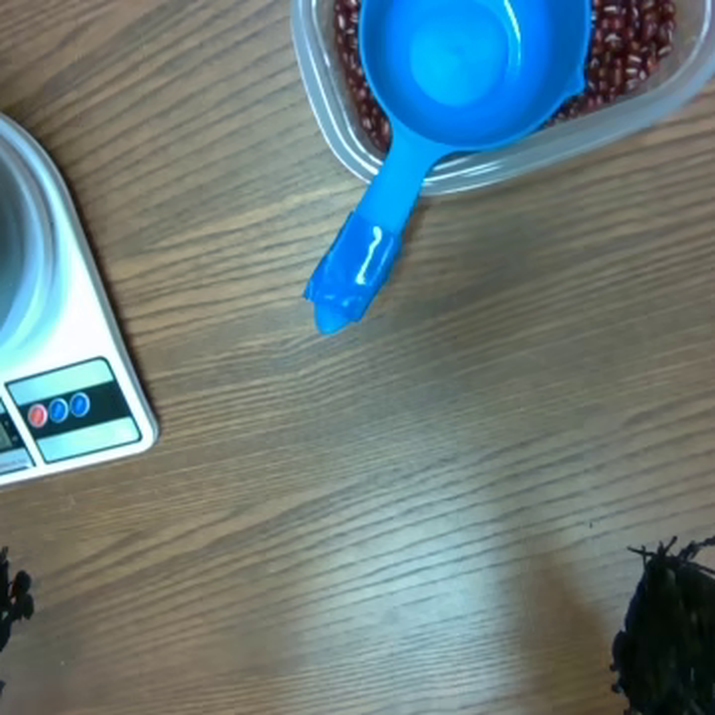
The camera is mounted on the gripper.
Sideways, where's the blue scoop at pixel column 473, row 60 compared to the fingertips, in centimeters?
right 6.0
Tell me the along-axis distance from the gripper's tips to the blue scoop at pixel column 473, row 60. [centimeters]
21.7
